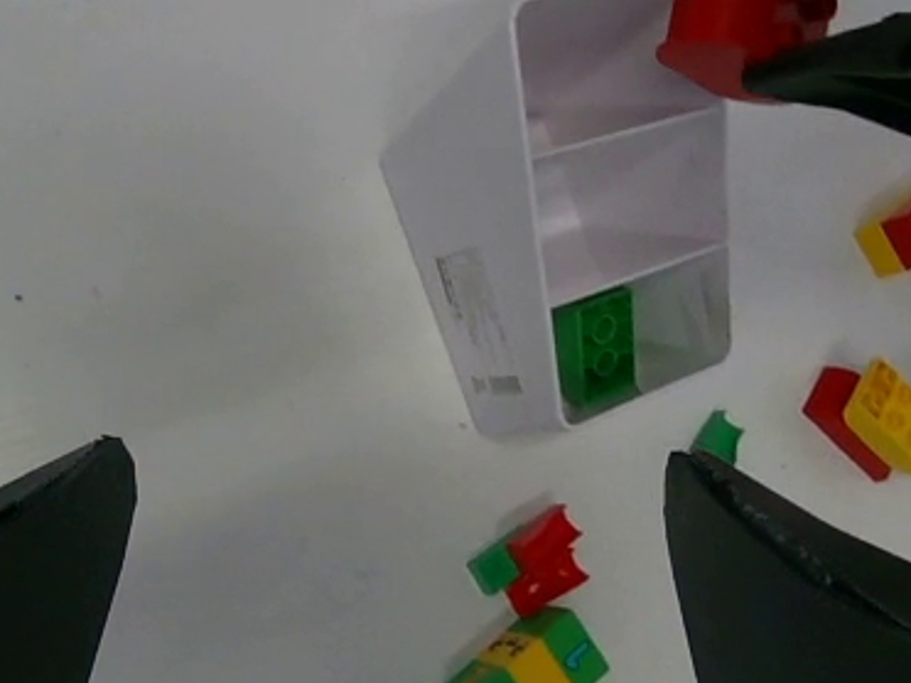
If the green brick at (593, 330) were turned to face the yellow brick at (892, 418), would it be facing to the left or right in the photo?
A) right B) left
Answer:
A
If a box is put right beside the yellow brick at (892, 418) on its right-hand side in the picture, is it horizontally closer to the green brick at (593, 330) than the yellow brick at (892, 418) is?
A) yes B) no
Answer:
B
